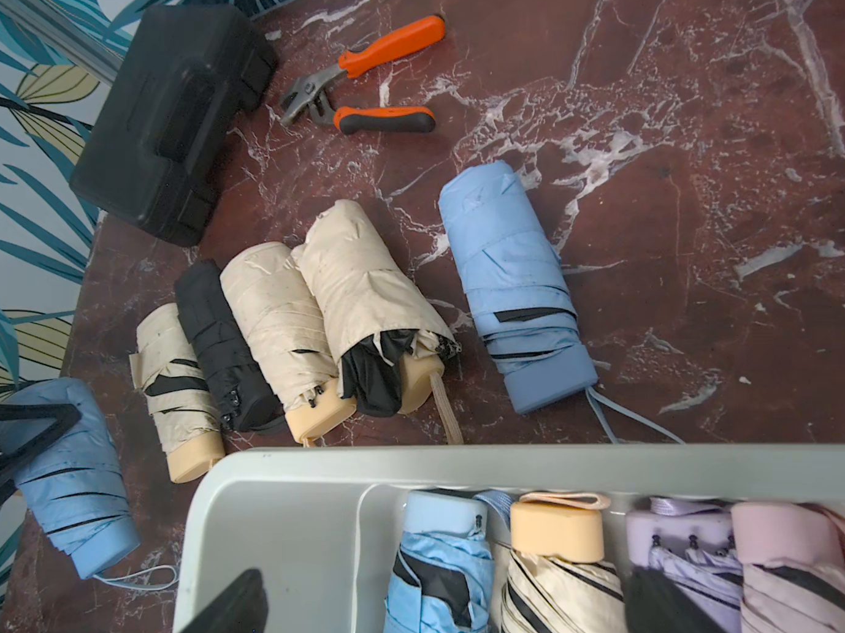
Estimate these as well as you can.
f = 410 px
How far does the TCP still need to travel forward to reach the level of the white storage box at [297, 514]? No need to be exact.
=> Close to 10 centimetres.
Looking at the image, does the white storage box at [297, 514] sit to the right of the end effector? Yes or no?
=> No.
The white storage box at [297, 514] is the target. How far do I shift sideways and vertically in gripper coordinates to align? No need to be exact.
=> Move the gripper 8 centimetres left and 8 centimetres down.
